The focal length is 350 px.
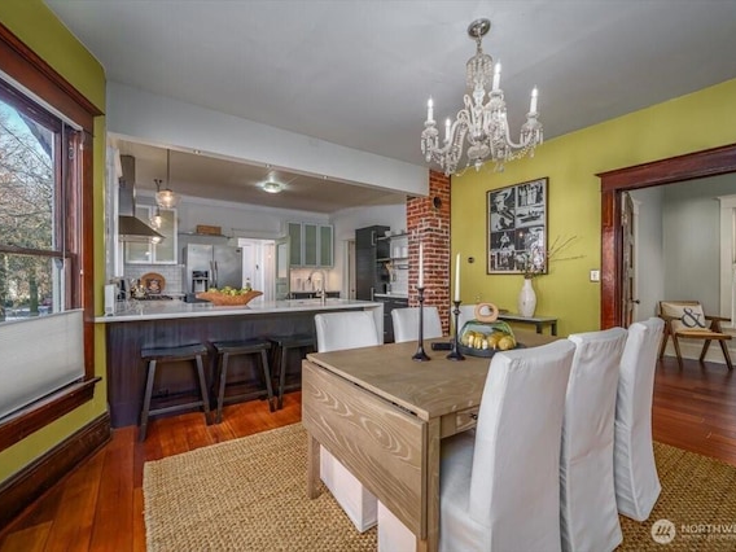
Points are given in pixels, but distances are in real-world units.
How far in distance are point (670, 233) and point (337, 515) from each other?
5.67m

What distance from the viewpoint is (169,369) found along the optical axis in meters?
2.82

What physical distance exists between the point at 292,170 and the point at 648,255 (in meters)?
4.74

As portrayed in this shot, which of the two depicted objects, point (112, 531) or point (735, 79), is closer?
point (112, 531)

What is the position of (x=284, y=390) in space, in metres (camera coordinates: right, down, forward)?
(-0.79, 1.07, 3.21)

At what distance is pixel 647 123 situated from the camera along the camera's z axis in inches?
117

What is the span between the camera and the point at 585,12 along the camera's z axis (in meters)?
1.87

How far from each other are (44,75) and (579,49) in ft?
10.1

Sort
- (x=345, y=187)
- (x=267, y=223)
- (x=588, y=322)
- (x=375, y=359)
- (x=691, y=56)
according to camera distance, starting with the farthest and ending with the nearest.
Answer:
(x=267, y=223), (x=345, y=187), (x=588, y=322), (x=691, y=56), (x=375, y=359)

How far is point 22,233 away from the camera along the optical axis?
1754 millimetres

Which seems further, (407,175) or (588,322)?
(407,175)

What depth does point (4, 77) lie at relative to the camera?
155 cm

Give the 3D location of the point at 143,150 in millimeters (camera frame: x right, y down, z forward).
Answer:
(-2424, -1345, 3654)

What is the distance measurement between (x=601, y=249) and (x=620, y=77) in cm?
142

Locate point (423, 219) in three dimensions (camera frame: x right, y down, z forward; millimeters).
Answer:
(724, -750, 4624)

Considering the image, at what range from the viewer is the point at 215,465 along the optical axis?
2015 millimetres

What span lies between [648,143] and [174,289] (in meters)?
6.44

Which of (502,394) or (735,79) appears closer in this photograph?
(502,394)

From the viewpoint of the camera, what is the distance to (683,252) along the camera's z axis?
15.6ft

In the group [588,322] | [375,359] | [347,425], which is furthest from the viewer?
[588,322]

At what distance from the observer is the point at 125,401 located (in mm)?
2588

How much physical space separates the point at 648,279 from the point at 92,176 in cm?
611

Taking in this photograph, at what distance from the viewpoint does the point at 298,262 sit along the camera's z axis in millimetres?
6765
